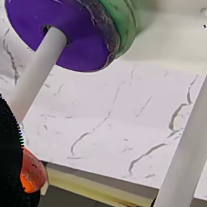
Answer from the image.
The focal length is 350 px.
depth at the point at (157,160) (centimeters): 38.1
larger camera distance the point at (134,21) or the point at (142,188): point at (142,188)
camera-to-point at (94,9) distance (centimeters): 13.9
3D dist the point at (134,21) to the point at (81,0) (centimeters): 2.7
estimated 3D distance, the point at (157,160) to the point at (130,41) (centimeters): 24.3
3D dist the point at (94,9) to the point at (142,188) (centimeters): 56.7
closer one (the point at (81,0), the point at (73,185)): point at (81,0)
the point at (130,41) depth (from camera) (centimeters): 16.0
